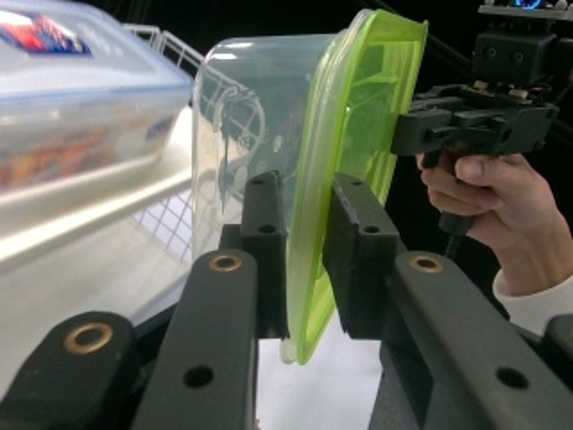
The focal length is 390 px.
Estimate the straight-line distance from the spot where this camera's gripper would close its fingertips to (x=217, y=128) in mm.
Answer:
55

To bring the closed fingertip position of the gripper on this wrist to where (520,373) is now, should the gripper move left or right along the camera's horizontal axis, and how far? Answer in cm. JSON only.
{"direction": "right", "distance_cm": 2.8}

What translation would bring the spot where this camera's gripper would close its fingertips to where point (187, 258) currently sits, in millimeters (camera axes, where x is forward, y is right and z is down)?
(407, -135, 63)

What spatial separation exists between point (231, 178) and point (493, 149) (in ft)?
0.56

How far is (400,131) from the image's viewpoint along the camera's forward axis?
0.722 ft

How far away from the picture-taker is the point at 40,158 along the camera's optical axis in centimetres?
21.2

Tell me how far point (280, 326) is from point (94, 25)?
28.2 centimetres

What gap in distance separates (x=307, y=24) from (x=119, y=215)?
1172mm

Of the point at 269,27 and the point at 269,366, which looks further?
the point at 269,27

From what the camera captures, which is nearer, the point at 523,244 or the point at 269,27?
the point at 523,244

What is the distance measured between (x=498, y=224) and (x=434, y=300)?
0.959 feet

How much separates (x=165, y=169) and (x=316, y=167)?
0.24 m

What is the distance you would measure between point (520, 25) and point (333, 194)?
0.25 metres

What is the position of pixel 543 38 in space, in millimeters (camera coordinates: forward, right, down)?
(248, 162, -112)

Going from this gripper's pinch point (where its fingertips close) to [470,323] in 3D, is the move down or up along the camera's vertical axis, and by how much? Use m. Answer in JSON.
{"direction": "down", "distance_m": 0.021}

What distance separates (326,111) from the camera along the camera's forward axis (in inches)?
3.76

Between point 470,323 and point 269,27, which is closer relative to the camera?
point 470,323

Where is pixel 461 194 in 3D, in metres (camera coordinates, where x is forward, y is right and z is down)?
(0.293, 0.130, -0.015)

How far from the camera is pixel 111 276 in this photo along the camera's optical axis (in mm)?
434

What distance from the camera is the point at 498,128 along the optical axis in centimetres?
23.2

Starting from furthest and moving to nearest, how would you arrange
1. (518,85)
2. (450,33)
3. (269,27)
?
(269,27) > (450,33) > (518,85)

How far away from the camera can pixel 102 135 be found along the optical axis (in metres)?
0.24

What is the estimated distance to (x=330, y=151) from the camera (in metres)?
0.10

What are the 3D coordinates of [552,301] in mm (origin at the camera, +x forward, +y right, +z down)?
(340, 230, 75)

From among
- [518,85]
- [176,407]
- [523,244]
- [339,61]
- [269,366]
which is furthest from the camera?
[269,366]

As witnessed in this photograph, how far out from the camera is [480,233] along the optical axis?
1.080 ft

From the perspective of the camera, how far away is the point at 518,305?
0.36 meters
